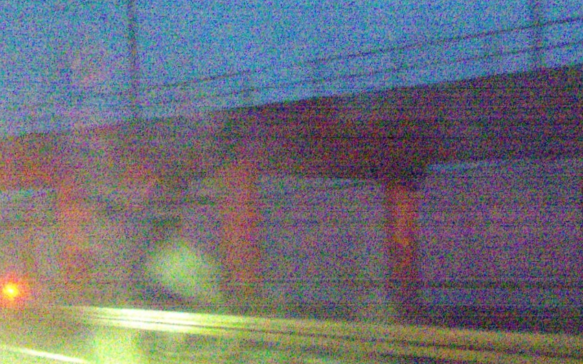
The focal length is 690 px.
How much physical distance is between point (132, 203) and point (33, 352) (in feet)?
154

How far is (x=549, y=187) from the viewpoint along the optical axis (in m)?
28.3

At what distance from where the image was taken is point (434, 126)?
17.2 meters

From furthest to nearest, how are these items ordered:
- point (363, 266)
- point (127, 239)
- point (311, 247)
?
point (127, 239), point (311, 247), point (363, 266)

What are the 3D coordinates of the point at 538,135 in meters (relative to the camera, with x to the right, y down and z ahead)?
(6.01, -1.15, 16.22)

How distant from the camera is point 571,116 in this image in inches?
588

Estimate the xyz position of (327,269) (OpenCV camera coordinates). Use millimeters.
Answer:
(2136, 4852, 39504)

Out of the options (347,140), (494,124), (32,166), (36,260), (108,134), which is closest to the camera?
(494,124)

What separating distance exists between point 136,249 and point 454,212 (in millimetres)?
32697

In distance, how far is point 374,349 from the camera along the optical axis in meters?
6.94

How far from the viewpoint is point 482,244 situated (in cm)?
3098

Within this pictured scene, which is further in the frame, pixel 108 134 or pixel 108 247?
pixel 108 247

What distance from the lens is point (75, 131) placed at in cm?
2460

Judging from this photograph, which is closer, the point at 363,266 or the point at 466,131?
the point at 466,131

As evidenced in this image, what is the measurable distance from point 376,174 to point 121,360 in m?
14.1

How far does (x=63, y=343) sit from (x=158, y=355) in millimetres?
3164

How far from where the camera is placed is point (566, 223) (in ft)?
90.5

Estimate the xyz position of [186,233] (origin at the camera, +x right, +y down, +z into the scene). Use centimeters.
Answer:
(-747, 372, 5192)

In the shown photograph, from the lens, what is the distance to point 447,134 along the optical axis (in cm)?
1736

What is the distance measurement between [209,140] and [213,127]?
432 mm

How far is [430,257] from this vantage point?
3342cm

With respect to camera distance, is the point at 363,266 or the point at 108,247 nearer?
the point at 363,266

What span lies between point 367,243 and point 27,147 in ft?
57.9
